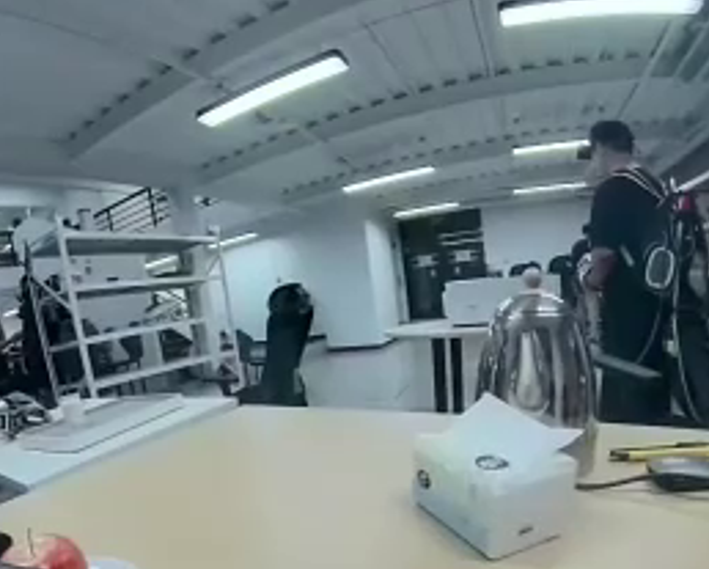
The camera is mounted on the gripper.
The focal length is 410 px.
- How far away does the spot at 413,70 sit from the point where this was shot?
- 3.78m
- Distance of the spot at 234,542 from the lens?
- 0.34m
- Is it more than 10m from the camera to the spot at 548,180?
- No
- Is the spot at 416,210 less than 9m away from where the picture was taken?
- Yes
